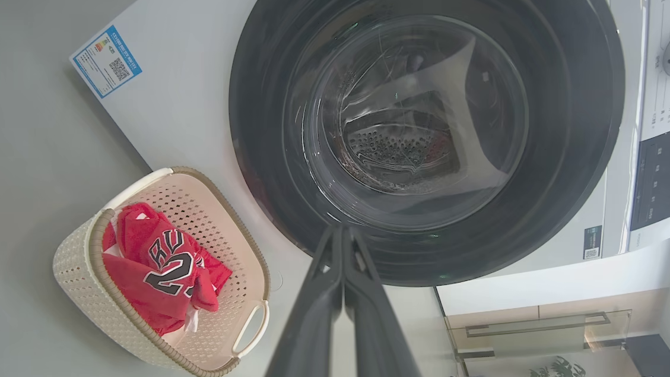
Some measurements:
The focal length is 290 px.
- closer to camera (point x=552, y=233 vs point x=162, y=165): point x=552, y=233
- distance from point x=369, y=218 to point x=526, y=19: 30.3 centimeters
- spatial distance point x=552, y=233 to point x=219, y=297: 53.2 centimeters
